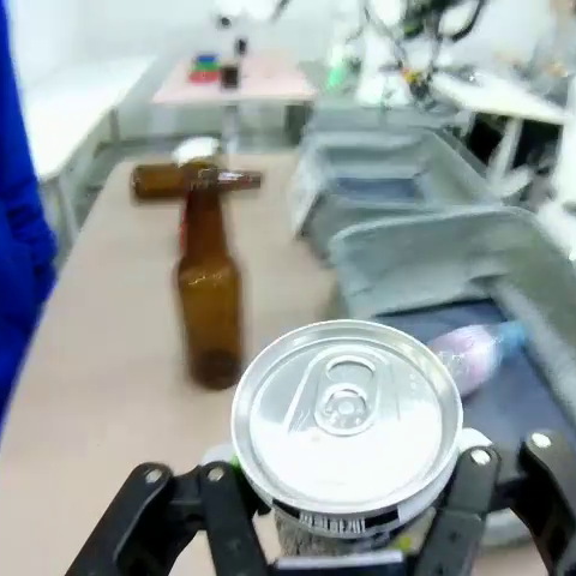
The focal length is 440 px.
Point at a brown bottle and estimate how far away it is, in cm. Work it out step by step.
Pixel: (207, 270)
Edge pixels: (176, 275), (240, 281)
Apparent size = sqrt((240 - 176)^2 + (281 - 275)^2) = 64 px
Actual size ≈ 4.6 cm
Depth = focal length * actual size / apparent size = 440 * 4.6 / 64 = 31.6 cm
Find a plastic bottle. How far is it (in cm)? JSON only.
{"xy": [474, 351], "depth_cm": 34.1}
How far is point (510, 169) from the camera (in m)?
1.881
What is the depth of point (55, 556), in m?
0.228
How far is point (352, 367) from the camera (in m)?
0.114
